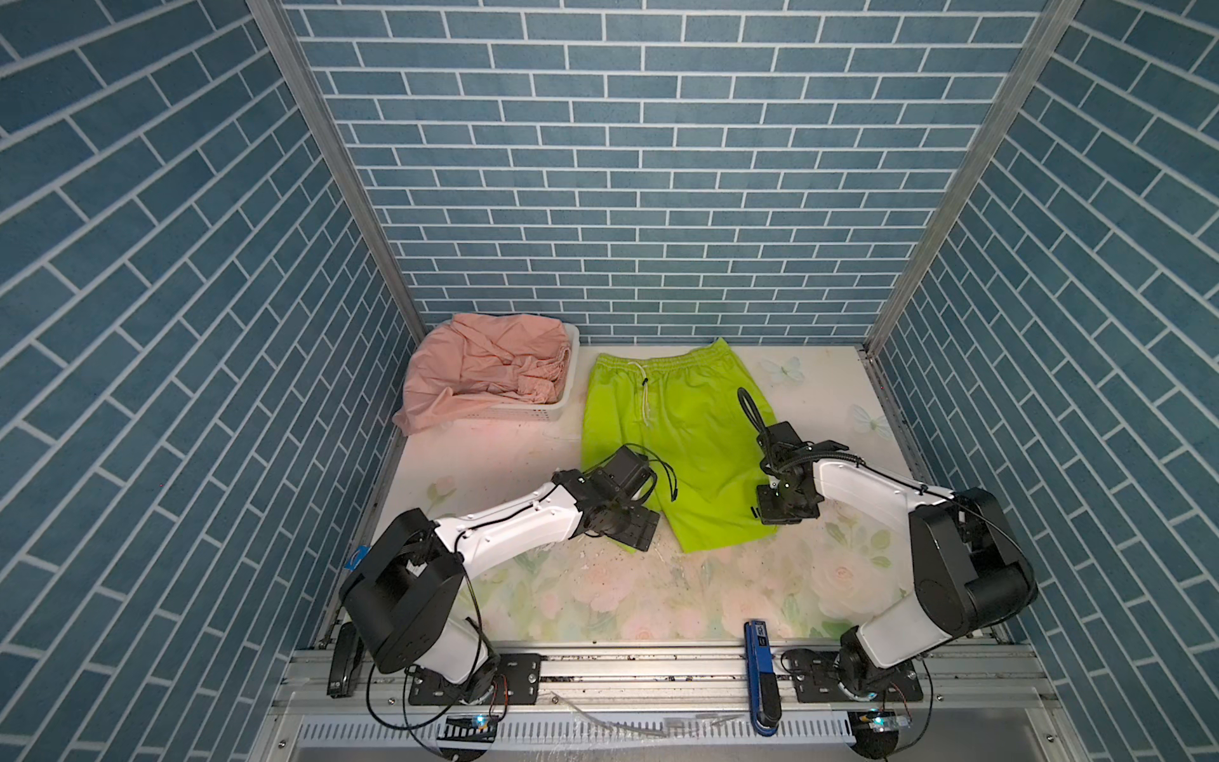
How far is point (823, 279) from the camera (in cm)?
112.5
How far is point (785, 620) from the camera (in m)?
0.816
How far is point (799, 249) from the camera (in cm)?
106.3
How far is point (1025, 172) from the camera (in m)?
0.804
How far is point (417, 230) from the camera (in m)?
1.029
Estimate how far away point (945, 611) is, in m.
0.468
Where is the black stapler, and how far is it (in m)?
(346, 658), 0.737 m
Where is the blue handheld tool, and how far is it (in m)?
(766, 707), 0.684 m
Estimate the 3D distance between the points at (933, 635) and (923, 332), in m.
0.768
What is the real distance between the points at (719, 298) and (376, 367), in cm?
82.1
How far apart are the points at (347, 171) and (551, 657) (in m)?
0.971
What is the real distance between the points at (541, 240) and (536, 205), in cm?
8.0
